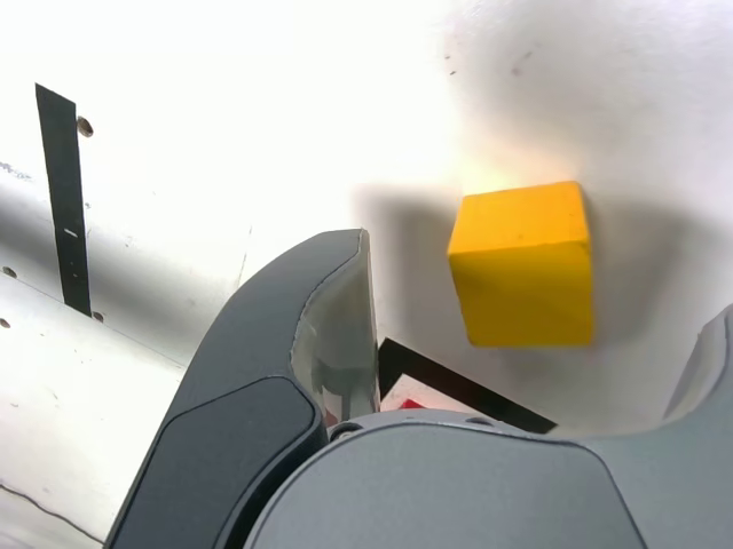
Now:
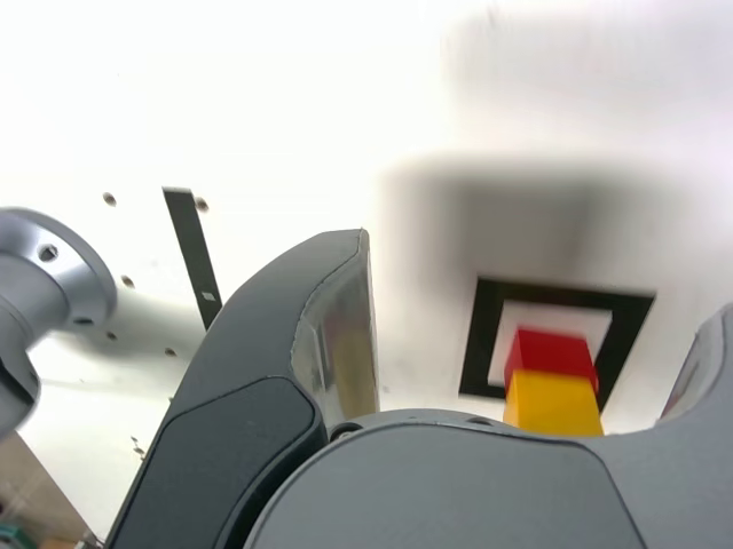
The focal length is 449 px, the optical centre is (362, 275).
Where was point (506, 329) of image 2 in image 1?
[392, 393]
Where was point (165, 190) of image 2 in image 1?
[39, 88]
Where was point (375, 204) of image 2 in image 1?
[296, 215]
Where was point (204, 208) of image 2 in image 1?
[87, 131]
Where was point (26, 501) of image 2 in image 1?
out of view
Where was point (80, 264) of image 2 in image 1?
out of view
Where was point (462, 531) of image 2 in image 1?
on the gripper
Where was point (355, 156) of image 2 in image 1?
[291, 152]
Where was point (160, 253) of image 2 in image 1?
[18, 159]
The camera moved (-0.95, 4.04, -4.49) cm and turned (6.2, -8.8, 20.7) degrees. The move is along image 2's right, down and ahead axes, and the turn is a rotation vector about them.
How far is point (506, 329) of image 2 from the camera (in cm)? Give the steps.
Same point in image 1: (392, 393)
Lens distortion: small
Corrected for the turn = (392, 393) rotated by (-6.2, 8.8, -20.7) degrees = (515, 418)
Disparity in y = 418 − 329 = 89 px
Pixels from centre = 418 − 275 = 143 px
Depth = (focal length × move down − pixels from centre × move ahead) ÷ disparity = (449 × 4.04 − 143 × (-4.49)) ÷ 89 = (1813.96 − (-642.07)) ÷ 89 = 2456.03 ÷ 89 = 27.6 cm
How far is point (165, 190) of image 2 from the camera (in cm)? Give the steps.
Same point in image 1: (39, 88)
Lens distortion: small
Corrected for the turn = (39, 88) rotated by (-6.2, 8.8, -20.7) degrees = (108, 255)
Disparity in y = 255 − 190 = 65 px
Pixels from centre = 255 − 275 = -20 px
Depth = (focal length × move down − pixels from centre × move ahead) ÷ disparity = (449 × 4.04 − (-20) × (-4.49)) ÷ 65 = (1813.96 − 89.8) ÷ 65 = 1724.16 ÷ 65 = 26.5 cm
